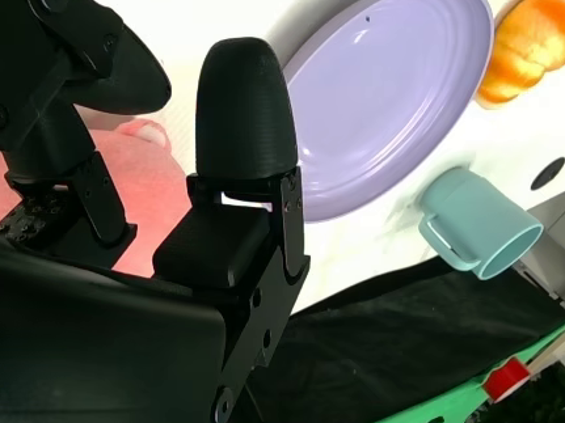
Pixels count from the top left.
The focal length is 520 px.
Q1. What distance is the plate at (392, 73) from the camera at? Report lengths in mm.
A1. 373 millimeters

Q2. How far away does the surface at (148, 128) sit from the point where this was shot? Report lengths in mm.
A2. 282 millimeters

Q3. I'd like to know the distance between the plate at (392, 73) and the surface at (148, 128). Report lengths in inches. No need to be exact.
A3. 7 inches

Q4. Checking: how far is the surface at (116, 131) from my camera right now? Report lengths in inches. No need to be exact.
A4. 11 inches

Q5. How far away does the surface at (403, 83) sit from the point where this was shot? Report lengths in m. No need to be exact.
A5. 0.39 meters

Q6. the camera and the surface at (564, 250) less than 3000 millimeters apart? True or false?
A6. true

